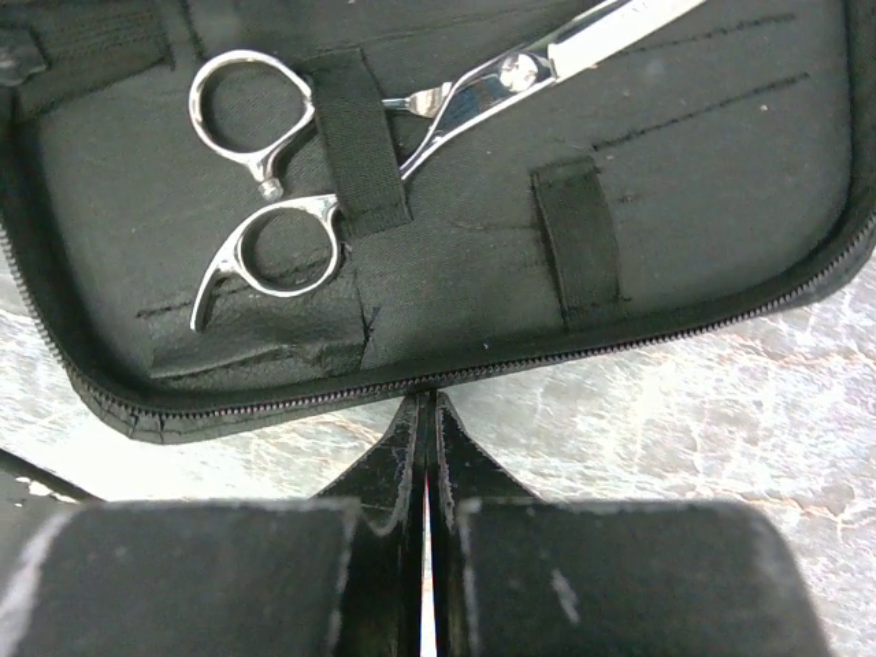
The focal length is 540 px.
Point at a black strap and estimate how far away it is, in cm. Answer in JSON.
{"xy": [572, 205], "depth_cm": 14.3}
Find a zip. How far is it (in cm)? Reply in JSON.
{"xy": [503, 368], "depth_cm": 14.5}
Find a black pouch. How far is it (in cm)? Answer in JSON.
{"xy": [679, 192], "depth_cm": 14.3}
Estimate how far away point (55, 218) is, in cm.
13.6
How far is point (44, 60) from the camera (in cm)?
12.5
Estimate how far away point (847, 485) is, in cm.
16.9
